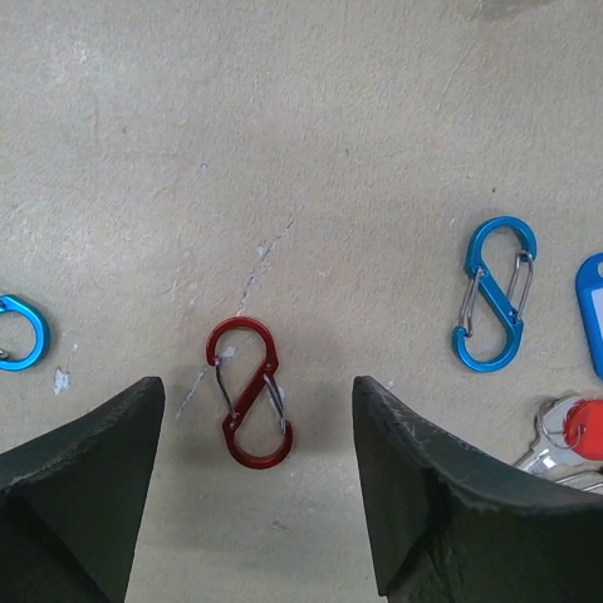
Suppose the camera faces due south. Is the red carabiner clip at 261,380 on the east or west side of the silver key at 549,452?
east
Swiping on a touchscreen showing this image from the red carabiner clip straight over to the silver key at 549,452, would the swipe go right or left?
right
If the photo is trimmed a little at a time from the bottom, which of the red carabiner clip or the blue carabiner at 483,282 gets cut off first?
the red carabiner clip
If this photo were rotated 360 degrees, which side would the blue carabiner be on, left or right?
right
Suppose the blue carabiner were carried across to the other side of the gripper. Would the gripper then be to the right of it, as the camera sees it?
yes
